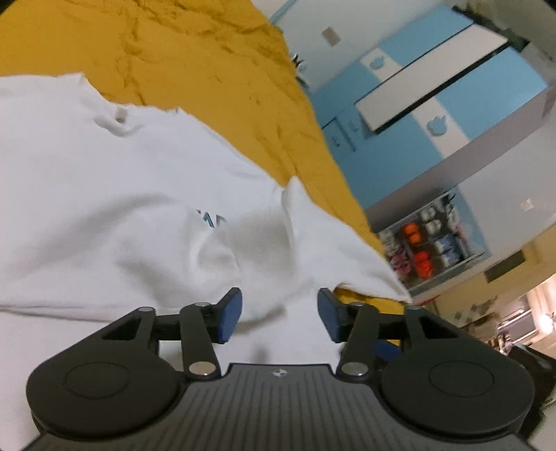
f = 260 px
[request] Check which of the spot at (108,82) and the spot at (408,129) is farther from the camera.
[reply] the spot at (408,129)
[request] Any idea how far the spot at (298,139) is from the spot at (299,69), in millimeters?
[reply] roughly 1297 millimeters
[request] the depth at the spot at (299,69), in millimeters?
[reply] roughly 1568 millimeters
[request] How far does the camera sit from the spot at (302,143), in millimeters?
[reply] roughly 649 millimeters
